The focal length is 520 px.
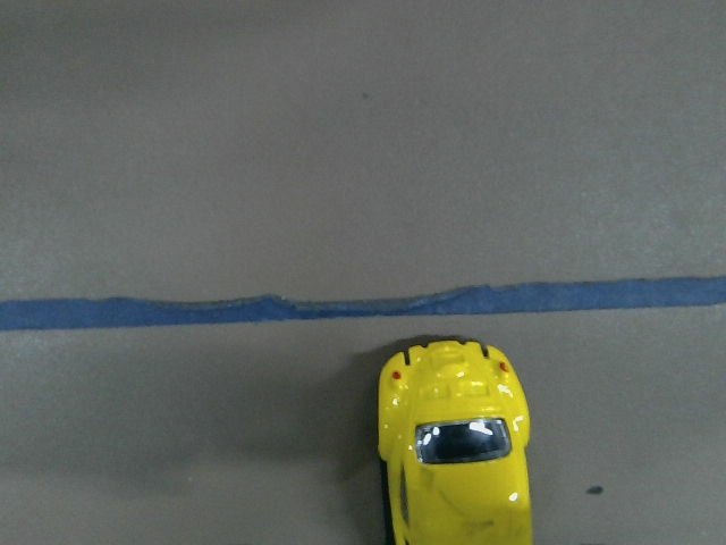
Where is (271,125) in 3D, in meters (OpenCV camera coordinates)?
(-0.029, -0.045, 0.163)

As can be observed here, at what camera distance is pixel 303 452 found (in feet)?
0.597

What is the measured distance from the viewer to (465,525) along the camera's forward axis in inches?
5.55

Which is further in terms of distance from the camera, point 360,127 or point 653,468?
point 653,468

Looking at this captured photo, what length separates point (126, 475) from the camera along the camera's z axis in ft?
0.594

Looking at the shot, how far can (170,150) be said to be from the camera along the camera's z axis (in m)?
0.163

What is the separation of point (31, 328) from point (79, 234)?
0.036 m

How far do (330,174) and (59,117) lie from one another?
3.32 inches

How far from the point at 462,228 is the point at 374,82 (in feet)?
0.175

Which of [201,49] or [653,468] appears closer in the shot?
[201,49]

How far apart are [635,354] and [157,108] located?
0.176m

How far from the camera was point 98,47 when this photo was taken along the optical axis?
15.7cm

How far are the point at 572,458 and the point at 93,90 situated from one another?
199mm

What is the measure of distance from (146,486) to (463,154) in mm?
155

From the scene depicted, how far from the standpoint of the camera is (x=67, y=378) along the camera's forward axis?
6.86 inches

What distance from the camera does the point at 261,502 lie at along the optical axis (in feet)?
0.606

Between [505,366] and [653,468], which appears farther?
[653,468]

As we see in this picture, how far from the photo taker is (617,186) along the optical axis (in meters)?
0.170

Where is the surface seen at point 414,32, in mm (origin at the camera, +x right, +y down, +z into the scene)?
(15, -72, 160)

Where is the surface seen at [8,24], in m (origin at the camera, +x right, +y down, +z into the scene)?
(-0.106, -0.073, 0.155)

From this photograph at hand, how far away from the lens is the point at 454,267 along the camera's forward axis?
17.2 cm
